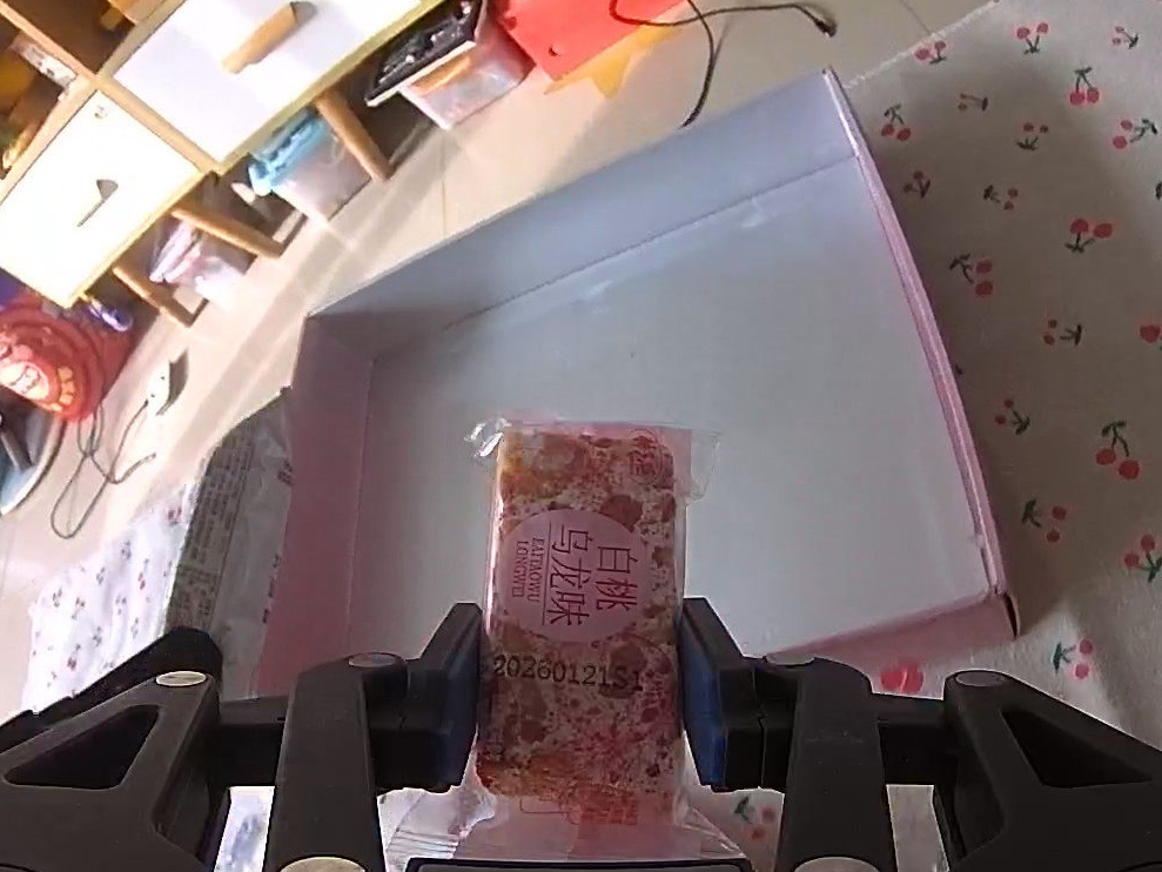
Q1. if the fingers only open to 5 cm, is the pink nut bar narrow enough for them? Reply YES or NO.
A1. YES.

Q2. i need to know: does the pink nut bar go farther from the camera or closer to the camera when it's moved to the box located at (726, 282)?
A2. Farther.

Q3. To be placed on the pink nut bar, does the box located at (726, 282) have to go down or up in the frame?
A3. Down.

